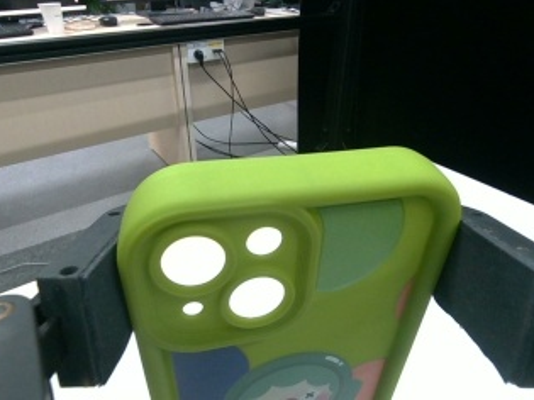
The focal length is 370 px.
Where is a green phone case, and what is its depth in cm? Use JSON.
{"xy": [282, 251], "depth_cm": 8.0}
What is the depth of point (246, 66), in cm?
174.7
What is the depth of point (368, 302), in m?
0.092
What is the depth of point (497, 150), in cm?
107.6
